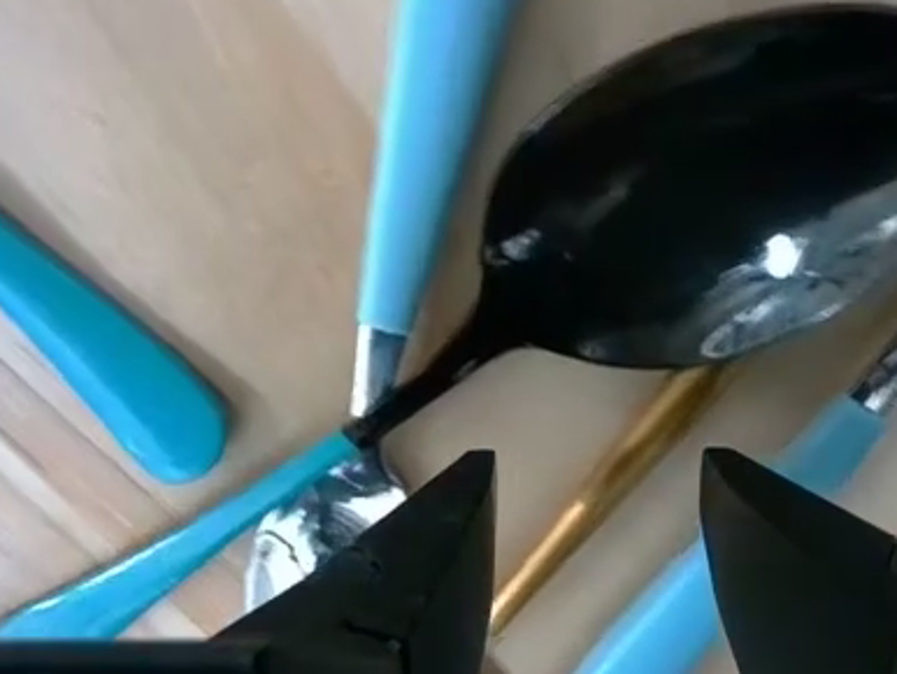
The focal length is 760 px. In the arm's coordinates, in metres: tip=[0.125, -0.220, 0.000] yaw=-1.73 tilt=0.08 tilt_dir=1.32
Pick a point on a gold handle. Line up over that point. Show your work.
Gold handle: at (637, 454)
Spot straight below the gripper: (606, 442)
Offset right in the image: about 0.005 m
Offset up in the image: about -0.002 m
Image right, in the arm's axes = (cos(yaw), sin(yaw)) = (cos(-1.73), sin(-1.73)) = (-0.159, -0.987)
Image up, in the arm's axes = (-sin(yaw), cos(yaw)) = (0.987, -0.159)
Move = offset right * image right + offset up * image up = 0.005 * (-0.159, -0.987) + (-0.002) * (0.987, -0.159) = (-0.003, -0.005) m
New position = tip + move = (0.125, -0.220) + (-0.003, -0.005) = (0.122, -0.225) m
Distance to move = sqrt((-0.003)^2 + (-0.005)^2) = 0.006 m
Lined up to begin with (within 0.02 m)? 0.006 < 0.02, so yes
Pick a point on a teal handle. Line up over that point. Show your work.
Teal handle: at (226, 510)
Spot straight below the gripper: (606, 442)
Offset right in the image: about -0.065 m
Offset up in the image: about -0.013 m
Image right, in the arm's axes = (cos(yaw), sin(yaw)) = (cos(-1.73), sin(-1.73)) = (-0.159, -0.987)
Image up, in the arm's axes = (-sin(yaw), cos(yaw)) = (0.987, -0.159)
Move = offset right * image right + offset up * image up = -0.065 * (-0.159, -0.987) + (-0.013) * (0.987, -0.159) = (-0.002, 0.066) m
New position = tip + move = (0.125, -0.220) + (-0.002, 0.066) = (0.123, -0.154) m
Distance to move = sqrt((-0.002)^2 + 0.066^2) = 0.066 m
Lined up to begin with (within 0.02 m)? 0.066 >= 0.02, so no
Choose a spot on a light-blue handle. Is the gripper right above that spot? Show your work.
Light-blue handle: at (830, 447)
Spot straight below the gripper: (606, 442)
Offset right in the image: about 0.034 m
Offset up in the image: about 0.002 m
Image right, in the arm's axes = (cos(yaw), sin(yaw)) = (cos(-1.73), sin(-1.73)) = (-0.159, -0.987)
Image up, in the arm's axes = (-sin(yaw), cos(yaw)) = (0.987, -0.159)
Move = offset right * image right + offset up * image up = 0.034 * (-0.159, -0.987) + 0.002 * (0.987, -0.159) = (-0.003, -0.034) m
New position = tip + move = (0.125, -0.220) + (-0.003, -0.034) = (0.122, -0.254) m
Distance to move = sqrt((-0.003)^2 + (-0.034)^2) = 0.034 m
Lined up (within 0.02 m)? 0.034 >= 0.02, so no
